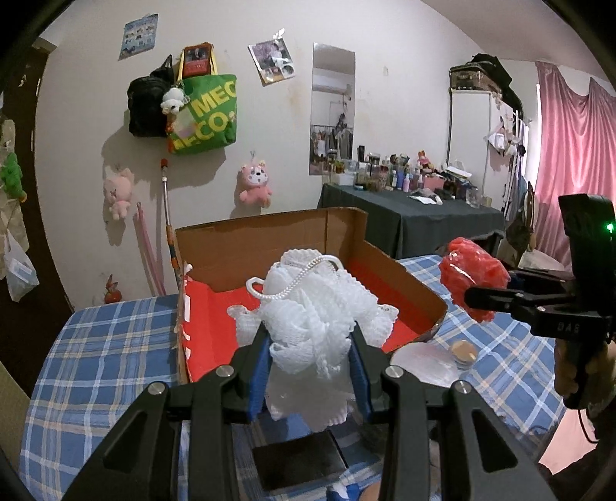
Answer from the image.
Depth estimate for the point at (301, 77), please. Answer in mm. Roughly 1011 millimetres from the viewpoint.
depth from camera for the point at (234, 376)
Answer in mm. Maybe 73 millimetres.
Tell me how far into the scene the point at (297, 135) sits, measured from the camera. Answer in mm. Its depth is about 1183 millimetres.
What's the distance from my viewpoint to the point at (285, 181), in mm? The camera is 1290 millimetres from the point at (285, 181).
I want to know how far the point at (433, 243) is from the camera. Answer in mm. 990 millimetres, roughly.
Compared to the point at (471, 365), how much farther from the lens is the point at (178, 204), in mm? Approximately 897 millimetres.
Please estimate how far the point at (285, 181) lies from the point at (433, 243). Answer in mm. 863 millimetres
